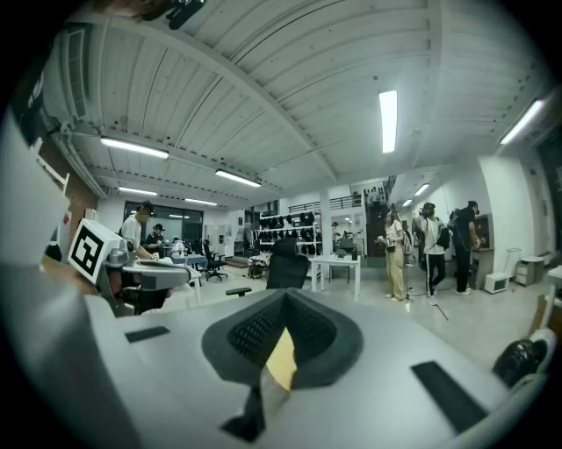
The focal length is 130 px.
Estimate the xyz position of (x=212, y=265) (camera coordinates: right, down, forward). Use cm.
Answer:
(-198.2, 115.9, 320.6)

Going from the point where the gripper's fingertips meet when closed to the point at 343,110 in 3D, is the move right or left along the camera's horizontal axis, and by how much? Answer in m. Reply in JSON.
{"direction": "right", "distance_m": 0.858}

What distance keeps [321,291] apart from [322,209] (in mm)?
2262

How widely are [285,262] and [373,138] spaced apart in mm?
2759

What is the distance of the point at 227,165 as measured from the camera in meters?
2.931

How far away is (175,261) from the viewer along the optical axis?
2.202 m

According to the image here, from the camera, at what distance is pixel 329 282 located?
9.937ft

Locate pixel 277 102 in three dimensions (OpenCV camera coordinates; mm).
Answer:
(-127, -1636, 1423)

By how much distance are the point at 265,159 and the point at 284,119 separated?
52.74 inches

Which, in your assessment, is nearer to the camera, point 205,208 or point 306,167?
point 306,167

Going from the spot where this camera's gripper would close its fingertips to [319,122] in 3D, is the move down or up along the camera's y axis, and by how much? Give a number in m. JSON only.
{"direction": "up", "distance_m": 1.669}

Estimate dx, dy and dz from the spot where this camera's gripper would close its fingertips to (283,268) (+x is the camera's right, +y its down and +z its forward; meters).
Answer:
(-0.022, 0.368, 1.051)

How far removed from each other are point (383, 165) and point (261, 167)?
322.5cm

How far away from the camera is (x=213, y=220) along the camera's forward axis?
4732 mm

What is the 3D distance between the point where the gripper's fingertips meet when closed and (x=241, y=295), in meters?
1.263

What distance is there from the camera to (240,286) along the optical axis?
2.939 metres

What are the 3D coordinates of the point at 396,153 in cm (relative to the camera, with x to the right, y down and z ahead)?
(255.2, -161.5, 232.4)

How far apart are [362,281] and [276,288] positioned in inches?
107.25

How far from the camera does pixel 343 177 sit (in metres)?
3.518

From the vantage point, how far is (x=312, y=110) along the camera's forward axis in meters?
1.582

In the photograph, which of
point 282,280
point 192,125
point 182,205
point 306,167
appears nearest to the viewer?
point 282,280

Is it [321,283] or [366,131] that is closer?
[366,131]

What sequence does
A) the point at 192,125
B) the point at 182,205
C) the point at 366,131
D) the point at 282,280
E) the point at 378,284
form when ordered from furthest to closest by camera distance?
the point at 182,205
the point at 378,284
the point at 366,131
the point at 192,125
the point at 282,280

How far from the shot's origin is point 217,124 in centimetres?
168.6

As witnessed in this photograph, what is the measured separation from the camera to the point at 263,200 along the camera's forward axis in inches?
196.09

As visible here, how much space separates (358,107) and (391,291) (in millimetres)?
3157

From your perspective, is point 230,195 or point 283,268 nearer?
point 283,268
